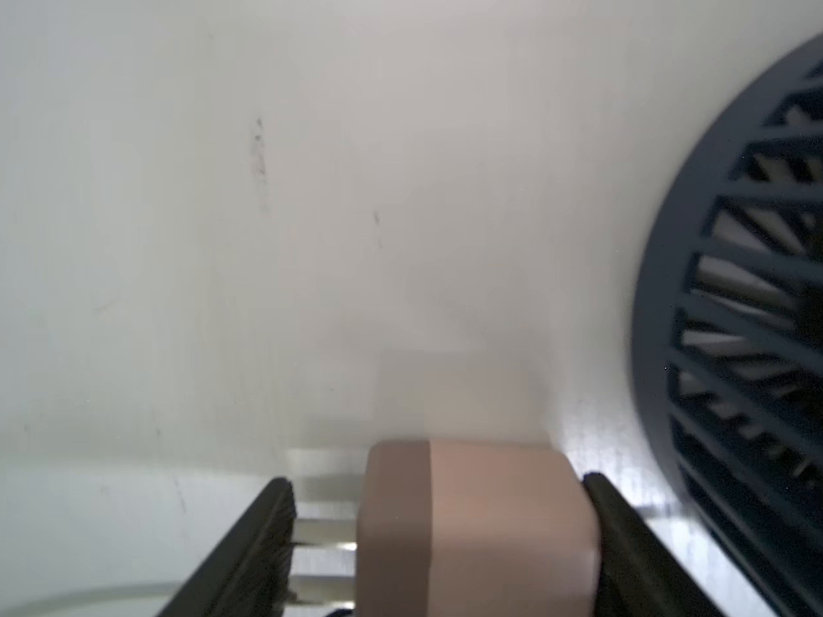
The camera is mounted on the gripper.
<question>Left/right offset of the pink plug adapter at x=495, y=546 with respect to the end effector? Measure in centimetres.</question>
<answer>right: 1.0 centimetres</answer>
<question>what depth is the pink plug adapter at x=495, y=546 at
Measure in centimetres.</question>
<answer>approx. 7.2 centimetres</answer>
